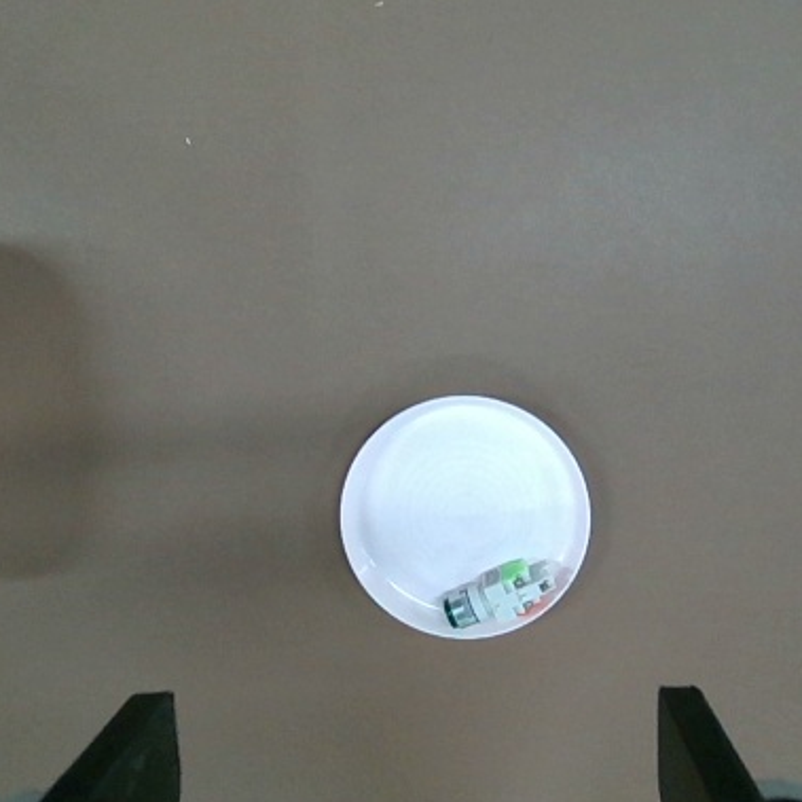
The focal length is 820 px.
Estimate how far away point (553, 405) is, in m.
0.608
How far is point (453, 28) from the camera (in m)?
0.572
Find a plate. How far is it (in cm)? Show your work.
Location: (464, 487)
Edges: (341, 517), (589, 517)
Size in the image = 589 - 341 = 248 px
Physical size ≈ 18.3 cm
Distance from the camera = focal length · physical size / size in the image = 820 · 18.3 / 248 = 60.5 cm
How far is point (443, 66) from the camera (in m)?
0.575
